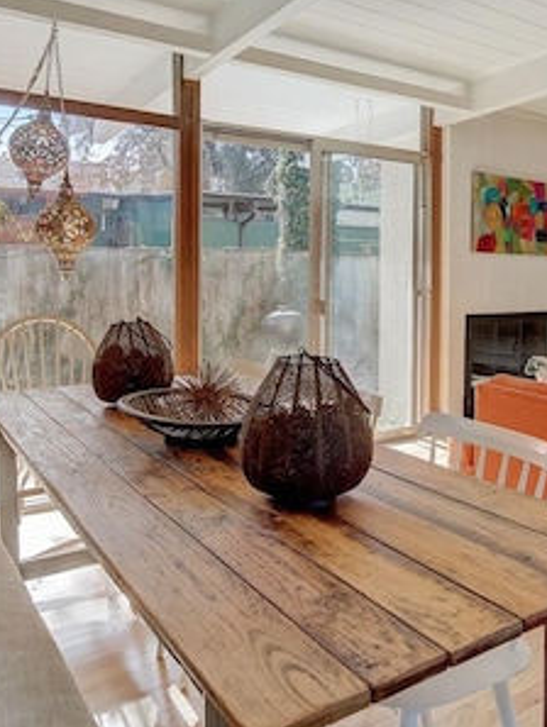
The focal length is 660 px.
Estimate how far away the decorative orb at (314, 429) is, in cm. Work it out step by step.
Edges: (306, 351), (306, 510)
True span ≈ 27.9 cm
Apparent span = 510 - 351 = 159 px
Distance = focal length × true span / apparent span = 660 × 27.9 / 159 = 115.8 cm
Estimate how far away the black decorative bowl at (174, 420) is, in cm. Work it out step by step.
Edges: (116, 407), (242, 424)
True span ≈ 30.9 cm
Apparent span = √((242 - 116)² + (424 - 407)²) = 127 px
Distance = focal length × true span / apparent span = 660 × 30.9 / 127 = 160.6 cm
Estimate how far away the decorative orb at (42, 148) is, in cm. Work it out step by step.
Edges: (23, 123), (55, 176)
True span ≈ 24.7 cm
Apparent span = √((55 - 23)² + (176 - 123)²) = 62 px
Distance = focal length × true span / apparent span = 660 × 24.7 / 62 = 262.9 cm
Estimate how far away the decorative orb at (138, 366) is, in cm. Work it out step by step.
Edges: (117, 320), (117, 401)
True span ≈ 24.3 cm
Apparent span = 401 - 320 = 81 px
Distance = focal length × true span / apparent span = 660 × 24.3 / 81 = 198.0 cm
